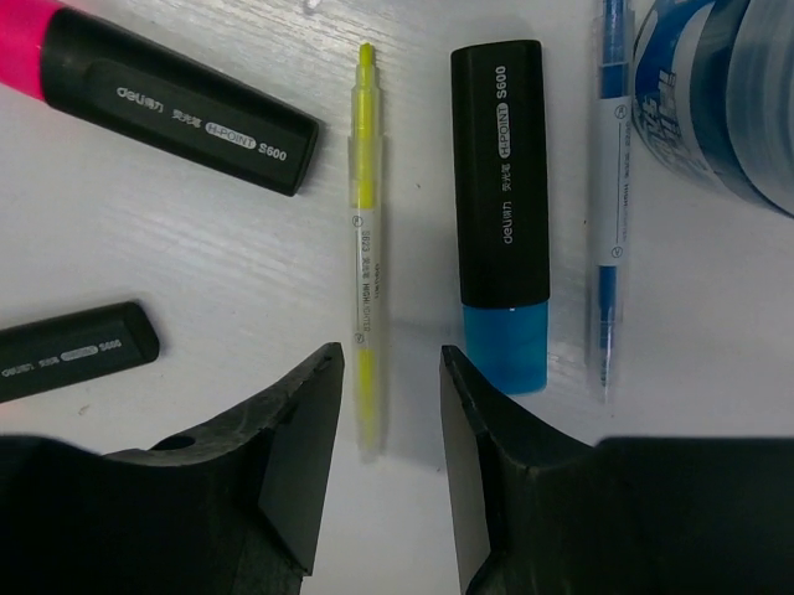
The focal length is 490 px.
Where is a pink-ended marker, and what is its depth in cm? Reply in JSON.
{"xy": [94, 71], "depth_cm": 12.9}
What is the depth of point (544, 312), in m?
0.15
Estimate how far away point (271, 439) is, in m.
0.08
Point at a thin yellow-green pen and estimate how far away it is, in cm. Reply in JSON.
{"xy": [365, 139], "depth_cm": 14.3}
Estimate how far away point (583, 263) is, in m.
0.16
